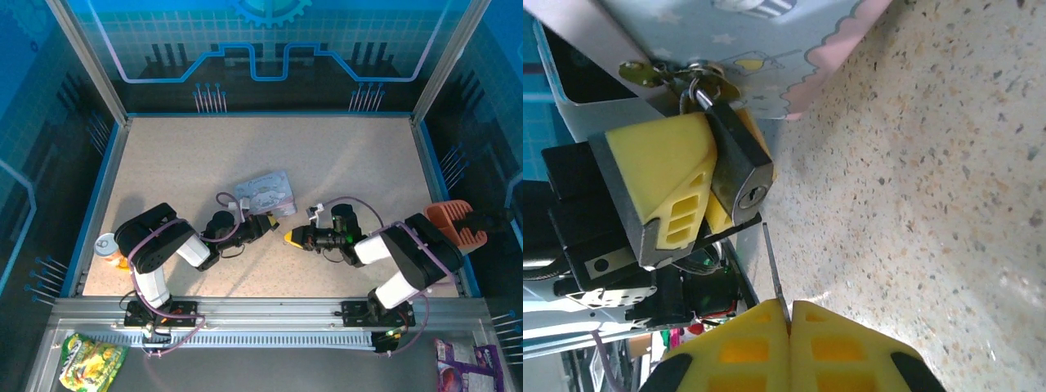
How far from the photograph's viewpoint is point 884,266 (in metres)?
0.139

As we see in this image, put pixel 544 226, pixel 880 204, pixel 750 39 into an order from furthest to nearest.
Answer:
pixel 544 226, pixel 880 204, pixel 750 39

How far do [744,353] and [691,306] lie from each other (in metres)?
0.396

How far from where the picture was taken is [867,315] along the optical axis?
0.155 metres

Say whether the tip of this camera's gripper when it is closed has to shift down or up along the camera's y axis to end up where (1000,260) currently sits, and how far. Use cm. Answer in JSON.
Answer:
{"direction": "up", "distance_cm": 1.7}

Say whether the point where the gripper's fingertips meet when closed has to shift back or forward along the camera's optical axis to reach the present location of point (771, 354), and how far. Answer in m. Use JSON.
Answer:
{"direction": "back", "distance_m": 0.029}

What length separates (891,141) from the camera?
0.422 ft

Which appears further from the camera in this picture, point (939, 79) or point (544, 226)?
point (544, 226)

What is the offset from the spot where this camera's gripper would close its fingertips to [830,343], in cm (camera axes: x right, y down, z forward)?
(0.9, -0.2, -2.1)

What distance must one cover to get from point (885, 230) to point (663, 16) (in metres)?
0.110

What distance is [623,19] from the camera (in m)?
0.073

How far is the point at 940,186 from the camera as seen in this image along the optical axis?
4.21 inches

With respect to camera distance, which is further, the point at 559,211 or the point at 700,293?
the point at 700,293

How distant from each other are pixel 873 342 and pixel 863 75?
0.115m

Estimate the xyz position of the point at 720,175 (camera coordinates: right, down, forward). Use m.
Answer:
(-0.021, -0.008, 0.105)

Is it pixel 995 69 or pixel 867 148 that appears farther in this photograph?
pixel 867 148

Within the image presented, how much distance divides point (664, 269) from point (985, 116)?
1.373 feet

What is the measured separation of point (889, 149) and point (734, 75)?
6.7 centimetres

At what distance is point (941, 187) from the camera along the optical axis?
0.107 m

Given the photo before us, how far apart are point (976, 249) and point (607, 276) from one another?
0.510ft

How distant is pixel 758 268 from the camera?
0.357 meters

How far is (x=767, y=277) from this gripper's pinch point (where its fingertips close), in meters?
0.239

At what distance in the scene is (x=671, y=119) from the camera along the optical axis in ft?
0.331

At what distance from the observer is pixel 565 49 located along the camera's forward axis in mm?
143

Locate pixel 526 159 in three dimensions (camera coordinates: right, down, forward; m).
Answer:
(-0.500, -0.078, 0.611)

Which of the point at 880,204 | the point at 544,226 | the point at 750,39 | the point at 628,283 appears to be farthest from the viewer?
the point at 628,283

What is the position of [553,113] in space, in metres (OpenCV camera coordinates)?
(-0.449, -0.166, 0.610)
